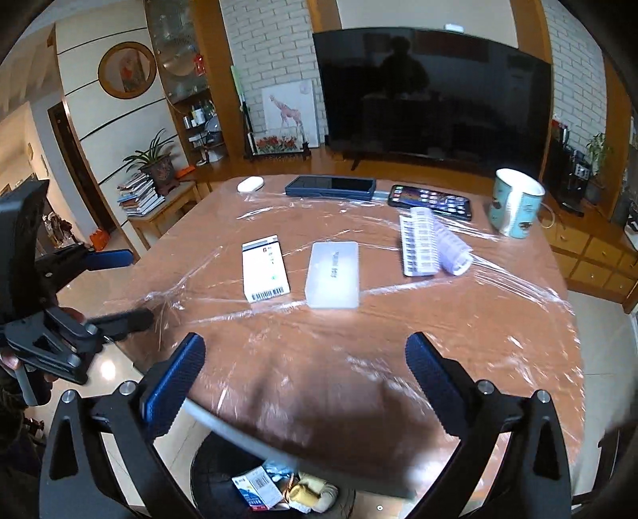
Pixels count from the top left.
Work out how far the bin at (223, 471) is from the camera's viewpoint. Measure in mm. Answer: Approx. 287 mm
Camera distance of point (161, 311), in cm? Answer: Approx. 28.6 cm
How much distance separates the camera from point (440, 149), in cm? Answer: Approx. 101.6 cm
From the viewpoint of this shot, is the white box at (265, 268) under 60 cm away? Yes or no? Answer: Yes
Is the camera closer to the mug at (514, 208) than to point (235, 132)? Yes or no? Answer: Yes
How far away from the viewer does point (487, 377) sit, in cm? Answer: Approx. 16.3 cm
